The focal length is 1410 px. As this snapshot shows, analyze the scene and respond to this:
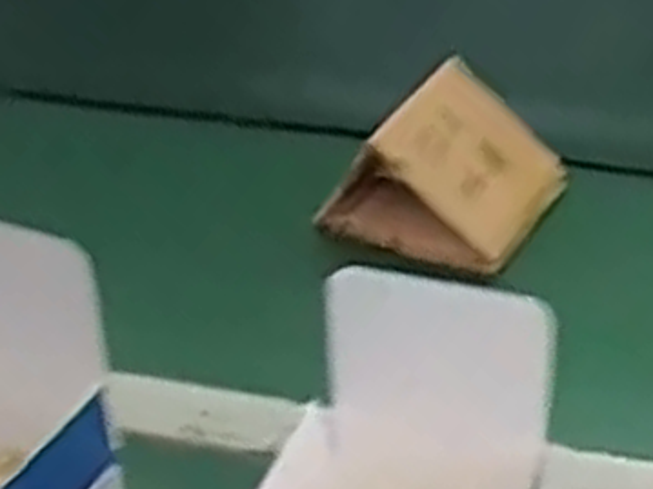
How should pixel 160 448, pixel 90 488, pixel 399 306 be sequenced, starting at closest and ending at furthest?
pixel 399 306
pixel 90 488
pixel 160 448

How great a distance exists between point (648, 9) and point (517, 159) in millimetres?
299

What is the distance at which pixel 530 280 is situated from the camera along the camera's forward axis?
79.5 centimetres

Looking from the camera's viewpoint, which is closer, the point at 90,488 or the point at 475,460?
the point at 475,460

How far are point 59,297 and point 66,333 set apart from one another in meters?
0.018

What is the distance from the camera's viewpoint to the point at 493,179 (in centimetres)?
81.1

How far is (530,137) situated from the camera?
83.5cm

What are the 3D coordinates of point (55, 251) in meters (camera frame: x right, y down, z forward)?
(-0.095, 0.003, 0.509)

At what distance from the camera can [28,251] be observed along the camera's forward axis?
507mm

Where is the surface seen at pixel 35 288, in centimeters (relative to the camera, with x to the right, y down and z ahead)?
(-10.4, 1.6, 51.7)

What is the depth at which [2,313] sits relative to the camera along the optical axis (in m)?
0.522

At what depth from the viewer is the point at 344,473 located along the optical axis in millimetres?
507

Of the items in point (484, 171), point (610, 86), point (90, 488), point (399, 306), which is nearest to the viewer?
point (399, 306)

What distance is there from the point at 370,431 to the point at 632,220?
398mm

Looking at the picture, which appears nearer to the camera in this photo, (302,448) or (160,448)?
(302,448)

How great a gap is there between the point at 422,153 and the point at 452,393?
31.5 cm

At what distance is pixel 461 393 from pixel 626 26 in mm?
653

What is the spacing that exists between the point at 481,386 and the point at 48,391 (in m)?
0.167

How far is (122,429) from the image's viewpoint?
2.096 feet

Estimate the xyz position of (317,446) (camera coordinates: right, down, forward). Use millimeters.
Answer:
(-3, 72, 498)

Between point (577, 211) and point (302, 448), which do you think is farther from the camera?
point (577, 211)

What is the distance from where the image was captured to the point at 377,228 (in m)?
0.806

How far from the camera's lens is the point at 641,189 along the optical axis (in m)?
0.863
